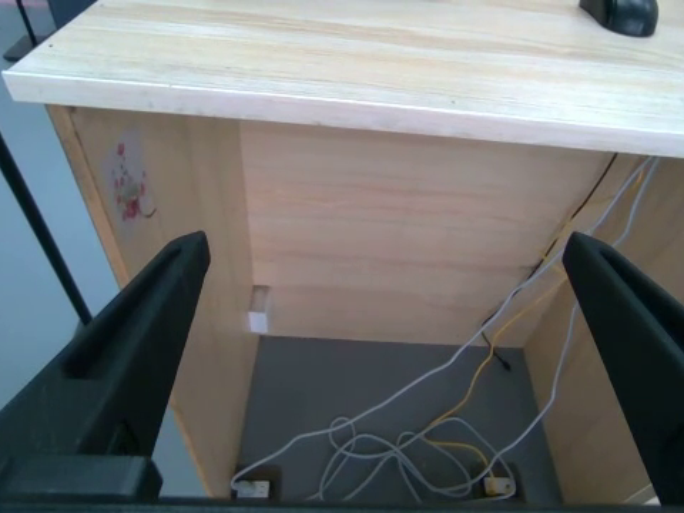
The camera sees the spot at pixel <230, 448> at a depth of 0.96 metres.
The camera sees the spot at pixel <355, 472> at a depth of 1.05 metres.
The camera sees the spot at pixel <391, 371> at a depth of 1.21 metres.
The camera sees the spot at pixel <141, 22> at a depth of 0.35 metres.
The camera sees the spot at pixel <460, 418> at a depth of 1.14 metres.
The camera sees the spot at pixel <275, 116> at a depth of 0.29 metres.
